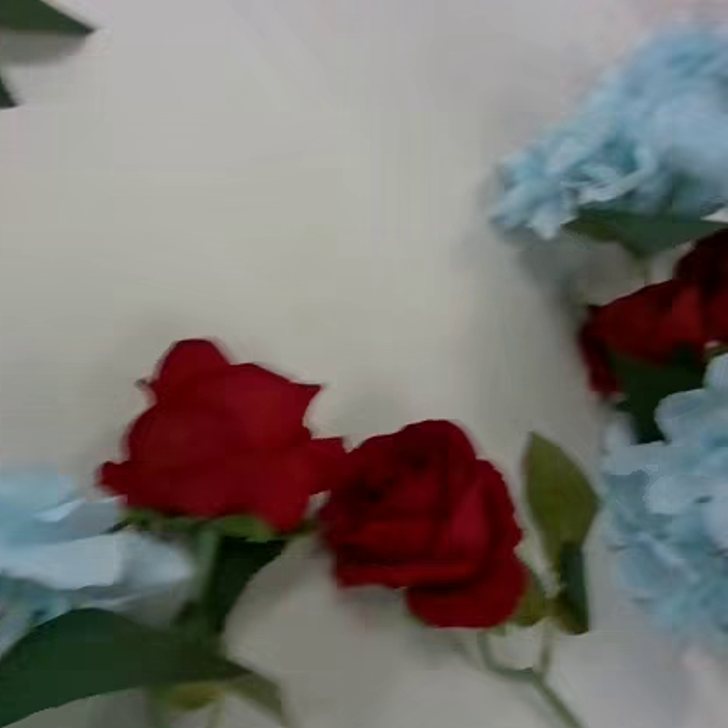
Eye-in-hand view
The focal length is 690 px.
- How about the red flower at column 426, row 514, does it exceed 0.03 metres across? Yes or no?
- Yes
